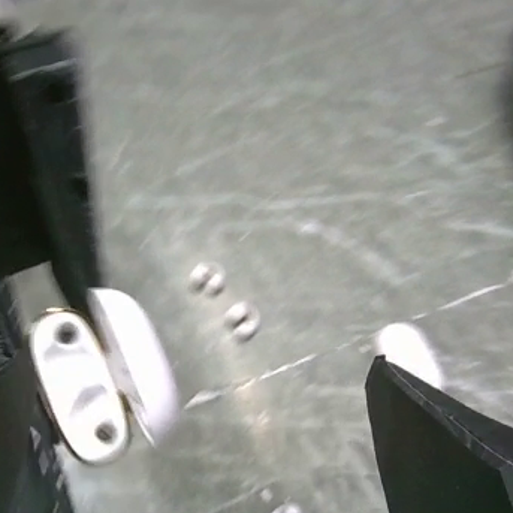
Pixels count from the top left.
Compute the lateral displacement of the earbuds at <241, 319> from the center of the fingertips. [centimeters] Roughly 2.2 cm to the right.
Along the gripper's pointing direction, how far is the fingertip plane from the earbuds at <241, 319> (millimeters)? 217 mm from the fingertips.
